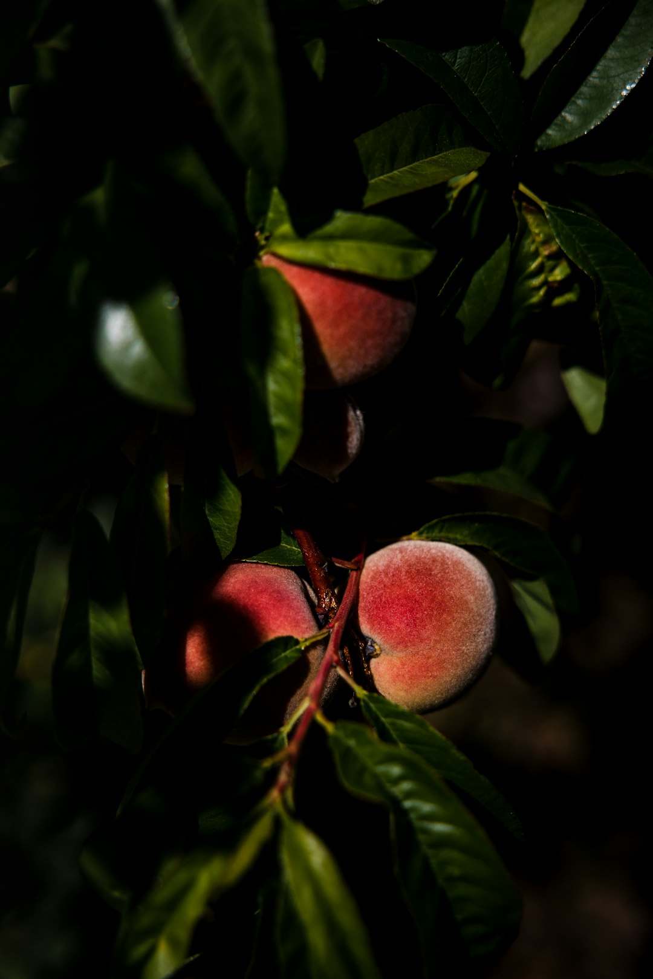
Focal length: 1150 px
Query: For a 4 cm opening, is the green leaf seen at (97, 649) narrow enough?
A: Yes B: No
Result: A
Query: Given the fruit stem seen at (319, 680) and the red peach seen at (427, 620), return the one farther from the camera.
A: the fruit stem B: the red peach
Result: B
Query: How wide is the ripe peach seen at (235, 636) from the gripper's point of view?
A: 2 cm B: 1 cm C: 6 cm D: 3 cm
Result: C
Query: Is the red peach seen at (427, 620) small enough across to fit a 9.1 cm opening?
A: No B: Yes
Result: B
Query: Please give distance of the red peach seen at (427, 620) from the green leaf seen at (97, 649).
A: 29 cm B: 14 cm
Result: B
